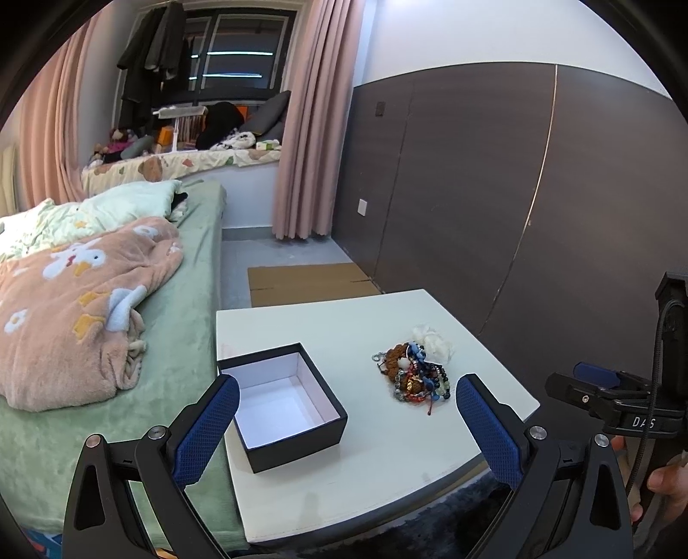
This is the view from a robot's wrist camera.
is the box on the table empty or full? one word Empty
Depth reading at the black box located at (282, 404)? 29.4 cm.
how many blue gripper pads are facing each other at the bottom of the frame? two pads
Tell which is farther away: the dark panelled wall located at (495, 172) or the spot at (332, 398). The dark panelled wall located at (495, 172).
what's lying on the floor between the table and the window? A flat piece of brown cardboard.
